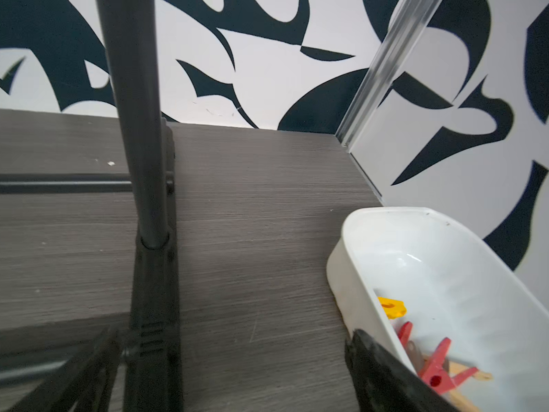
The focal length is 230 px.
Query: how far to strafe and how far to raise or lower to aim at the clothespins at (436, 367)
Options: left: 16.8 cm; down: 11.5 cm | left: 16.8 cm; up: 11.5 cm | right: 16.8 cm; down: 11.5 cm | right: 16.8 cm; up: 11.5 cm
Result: right: 16.8 cm; down: 11.5 cm
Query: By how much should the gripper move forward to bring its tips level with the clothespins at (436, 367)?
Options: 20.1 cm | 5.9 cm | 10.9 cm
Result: 5.9 cm
